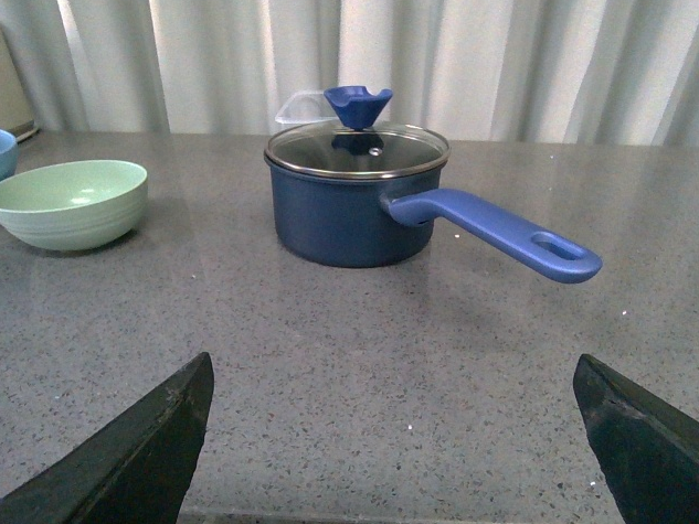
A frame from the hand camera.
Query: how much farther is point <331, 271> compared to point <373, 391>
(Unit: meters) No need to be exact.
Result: 0.12 m.
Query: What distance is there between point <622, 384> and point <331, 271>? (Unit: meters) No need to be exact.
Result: 0.31 m.
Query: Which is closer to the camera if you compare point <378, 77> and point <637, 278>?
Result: Point <637, 278>.
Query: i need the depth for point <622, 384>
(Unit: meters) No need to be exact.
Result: 0.09 m.
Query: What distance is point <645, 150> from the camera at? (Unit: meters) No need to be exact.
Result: 0.72 m.
